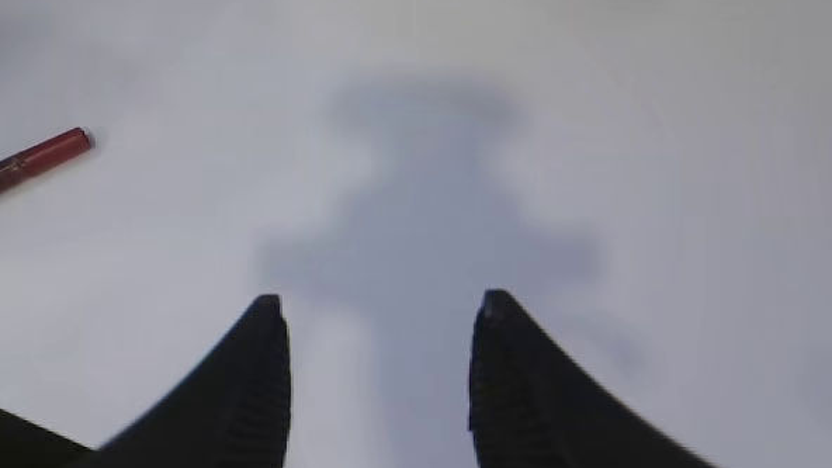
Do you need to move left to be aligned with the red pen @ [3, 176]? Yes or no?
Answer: Yes
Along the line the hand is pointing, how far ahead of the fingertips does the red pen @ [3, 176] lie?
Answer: It's 8.7 in.
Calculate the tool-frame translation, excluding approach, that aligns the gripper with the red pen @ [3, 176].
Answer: Move 7.2 in left and 2.9 in down.
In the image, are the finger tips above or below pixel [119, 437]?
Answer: In the image, the finger tips are above pixel [119, 437].
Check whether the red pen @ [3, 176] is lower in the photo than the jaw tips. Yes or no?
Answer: No.
